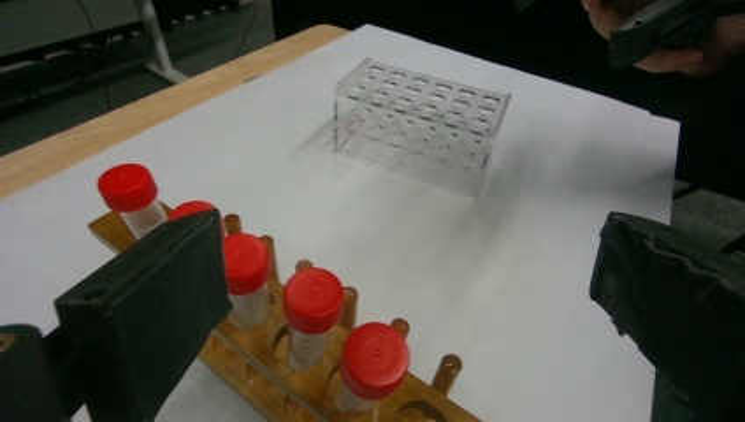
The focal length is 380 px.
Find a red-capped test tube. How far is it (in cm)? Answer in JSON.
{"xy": [313, 291], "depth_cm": 12.9}
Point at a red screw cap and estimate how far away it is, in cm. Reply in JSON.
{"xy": [127, 189], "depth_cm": 15.9}
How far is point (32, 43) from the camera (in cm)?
135.7
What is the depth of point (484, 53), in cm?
102.2
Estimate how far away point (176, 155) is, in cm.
38.3
